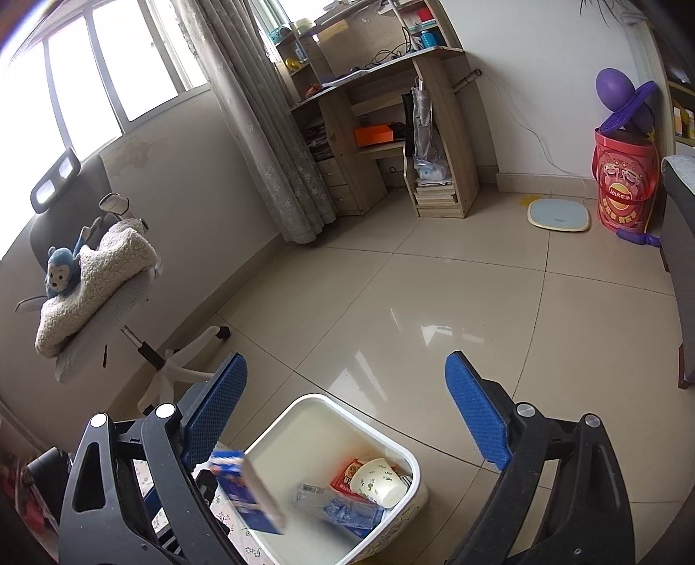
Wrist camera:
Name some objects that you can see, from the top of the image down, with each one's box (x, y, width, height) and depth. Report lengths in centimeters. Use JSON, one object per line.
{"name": "wooden desk", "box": [291, 47, 188, 171], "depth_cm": 120.7}
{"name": "orange box", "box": [355, 125, 39, 22], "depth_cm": 123.0}
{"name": "white bathroom scale", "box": [527, 198, 63, 34], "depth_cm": 79.1}
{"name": "paper cup", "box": [350, 458, 57, 50], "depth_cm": 35.0}
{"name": "red food wrapper", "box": [330, 459, 37, 42], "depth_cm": 42.4}
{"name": "clear plastic bottle", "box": [292, 484, 92, 47], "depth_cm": 36.5}

